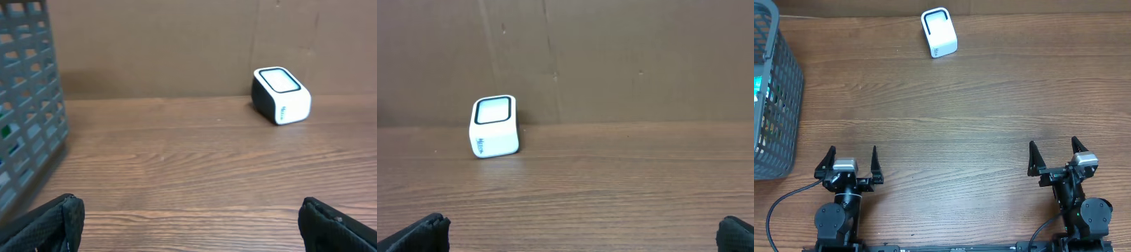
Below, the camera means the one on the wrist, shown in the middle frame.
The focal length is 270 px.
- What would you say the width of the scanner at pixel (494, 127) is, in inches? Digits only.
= 3.6
